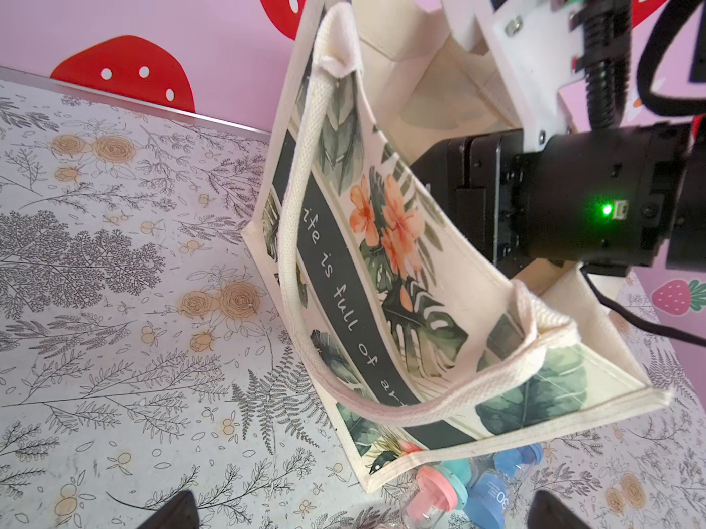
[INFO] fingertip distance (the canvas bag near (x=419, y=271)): 9 cm
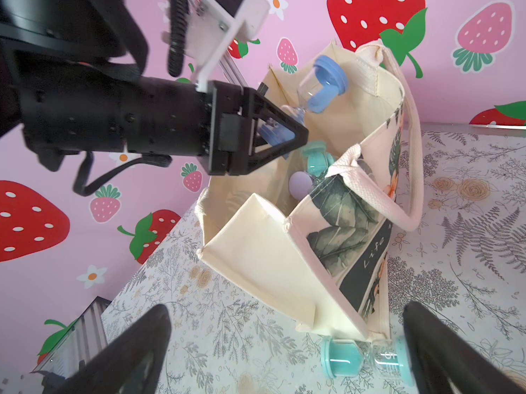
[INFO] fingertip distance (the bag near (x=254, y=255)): 13 cm
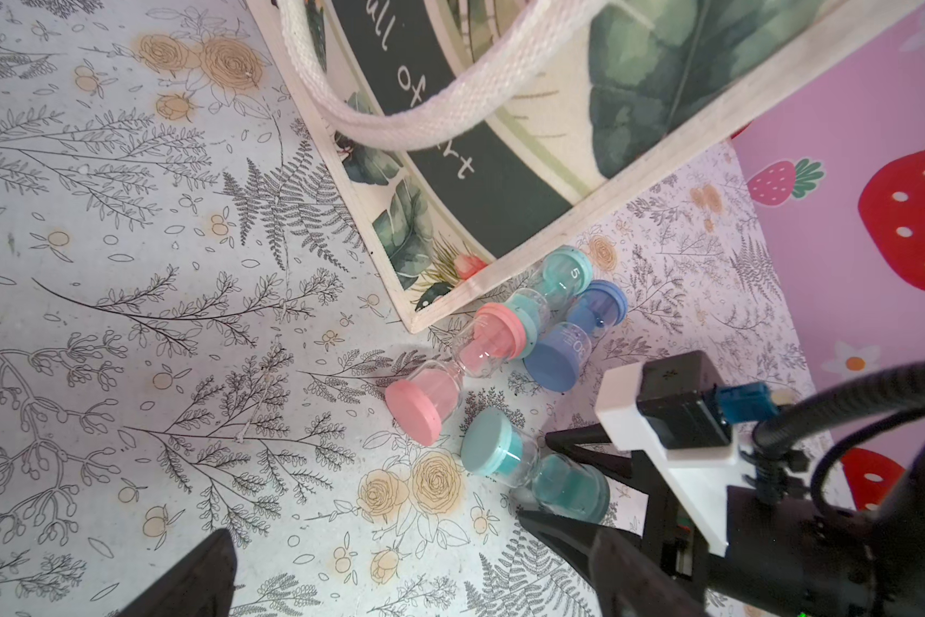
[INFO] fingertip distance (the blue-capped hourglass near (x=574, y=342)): 22 cm
